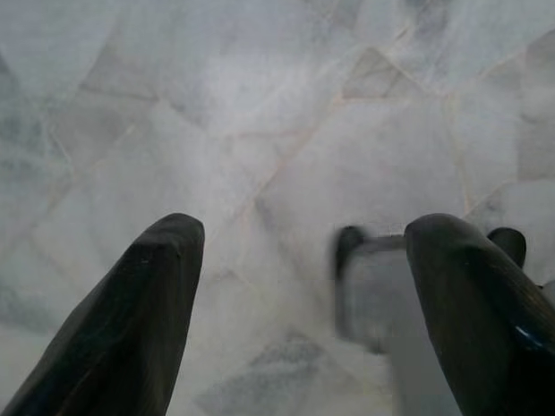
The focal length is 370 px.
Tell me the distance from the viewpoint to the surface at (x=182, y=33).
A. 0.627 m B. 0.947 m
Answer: A.
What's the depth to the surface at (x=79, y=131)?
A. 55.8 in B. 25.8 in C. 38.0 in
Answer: B.
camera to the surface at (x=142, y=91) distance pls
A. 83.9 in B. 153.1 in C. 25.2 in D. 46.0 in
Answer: C.
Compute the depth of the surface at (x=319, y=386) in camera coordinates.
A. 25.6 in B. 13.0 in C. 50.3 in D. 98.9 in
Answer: A.
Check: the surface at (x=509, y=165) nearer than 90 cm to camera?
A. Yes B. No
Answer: A.
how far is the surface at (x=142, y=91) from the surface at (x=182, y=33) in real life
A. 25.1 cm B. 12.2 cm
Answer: B.
